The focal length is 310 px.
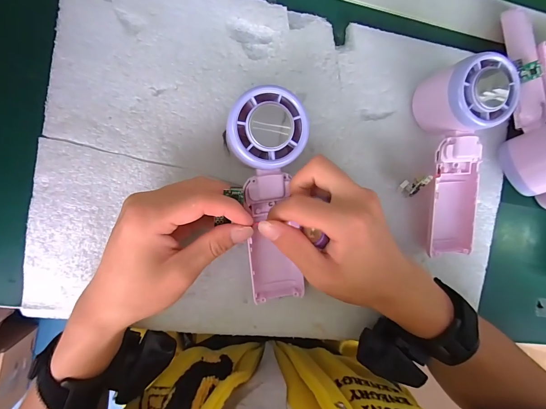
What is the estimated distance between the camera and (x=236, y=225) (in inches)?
8.13

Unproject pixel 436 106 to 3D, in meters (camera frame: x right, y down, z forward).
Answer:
(0.145, -0.087, 0.279)

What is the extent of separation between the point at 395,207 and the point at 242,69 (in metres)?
0.182

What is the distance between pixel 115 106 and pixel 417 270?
0.865 feet

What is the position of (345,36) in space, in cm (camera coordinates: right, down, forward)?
(6.4, -15.1, 27.7)

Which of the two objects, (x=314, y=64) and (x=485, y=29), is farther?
(x=485, y=29)

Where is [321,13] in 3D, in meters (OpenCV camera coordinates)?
(0.042, -0.169, 0.272)

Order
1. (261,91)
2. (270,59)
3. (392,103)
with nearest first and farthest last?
(261,91)
(270,59)
(392,103)

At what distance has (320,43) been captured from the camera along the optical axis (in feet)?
0.863

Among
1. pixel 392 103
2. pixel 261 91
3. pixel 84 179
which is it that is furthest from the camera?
pixel 392 103

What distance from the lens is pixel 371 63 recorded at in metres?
0.275

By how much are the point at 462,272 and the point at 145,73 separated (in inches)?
13.26

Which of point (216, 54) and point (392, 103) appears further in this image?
point (392, 103)

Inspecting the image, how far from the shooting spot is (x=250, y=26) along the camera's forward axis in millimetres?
251

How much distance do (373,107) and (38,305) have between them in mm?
327

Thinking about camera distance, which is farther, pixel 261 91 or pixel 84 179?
pixel 84 179

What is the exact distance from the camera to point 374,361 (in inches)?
9.83

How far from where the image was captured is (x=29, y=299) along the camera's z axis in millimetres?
234

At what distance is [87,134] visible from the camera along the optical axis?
0.745 feet

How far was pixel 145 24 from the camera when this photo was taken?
23.2 cm

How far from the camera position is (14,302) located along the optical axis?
9.12 inches

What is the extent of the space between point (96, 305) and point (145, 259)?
0.163 feet

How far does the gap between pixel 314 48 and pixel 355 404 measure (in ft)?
0.949
